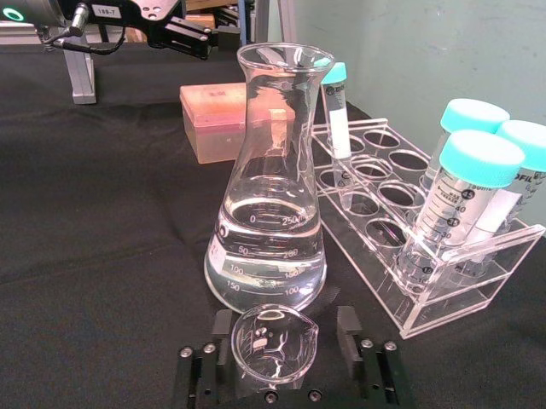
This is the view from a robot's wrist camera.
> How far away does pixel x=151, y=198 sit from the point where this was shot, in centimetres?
30
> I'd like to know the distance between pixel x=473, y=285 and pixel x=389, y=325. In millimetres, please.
58
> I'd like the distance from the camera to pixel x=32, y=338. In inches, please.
8
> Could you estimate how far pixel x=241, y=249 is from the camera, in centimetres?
19
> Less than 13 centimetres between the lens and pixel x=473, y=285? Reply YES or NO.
NO
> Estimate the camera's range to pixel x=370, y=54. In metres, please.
0.97
